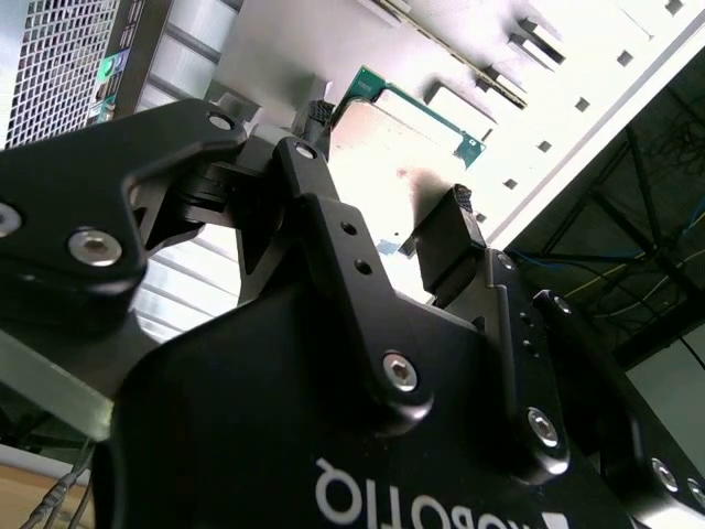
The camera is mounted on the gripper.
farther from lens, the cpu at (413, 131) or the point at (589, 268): point at (589, 268)
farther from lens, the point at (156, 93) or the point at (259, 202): point at (156, 93)
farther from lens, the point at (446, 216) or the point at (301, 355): point at (446, 216)
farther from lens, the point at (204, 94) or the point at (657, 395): point at (657, 395)
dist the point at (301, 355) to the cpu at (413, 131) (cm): 9.9
